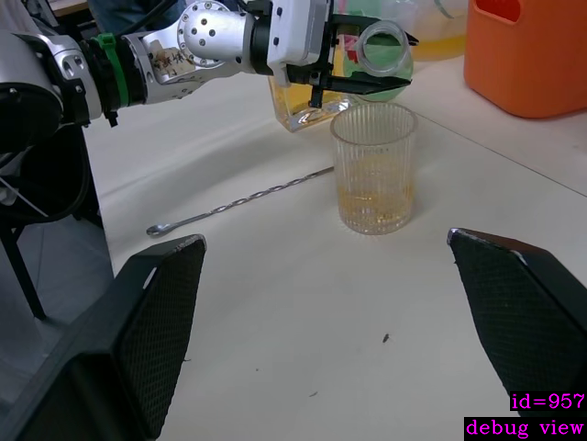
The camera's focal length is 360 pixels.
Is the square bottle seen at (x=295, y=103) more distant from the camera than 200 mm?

yes

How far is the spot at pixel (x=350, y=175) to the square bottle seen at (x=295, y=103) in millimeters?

197

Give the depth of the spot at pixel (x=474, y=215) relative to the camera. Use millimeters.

318

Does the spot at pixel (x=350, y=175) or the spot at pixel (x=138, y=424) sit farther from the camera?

spot at pixel (x=350, y=175)

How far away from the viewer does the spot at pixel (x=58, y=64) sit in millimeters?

284

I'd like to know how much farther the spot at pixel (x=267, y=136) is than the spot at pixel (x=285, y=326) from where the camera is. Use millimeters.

206

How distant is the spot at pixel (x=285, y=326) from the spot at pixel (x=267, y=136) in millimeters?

281

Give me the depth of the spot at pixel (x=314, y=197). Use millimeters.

369

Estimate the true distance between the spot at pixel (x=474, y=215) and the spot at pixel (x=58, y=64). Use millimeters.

373

